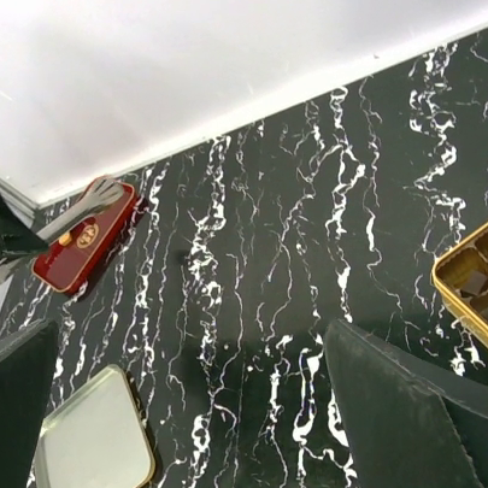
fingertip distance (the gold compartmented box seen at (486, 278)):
39.8 cm
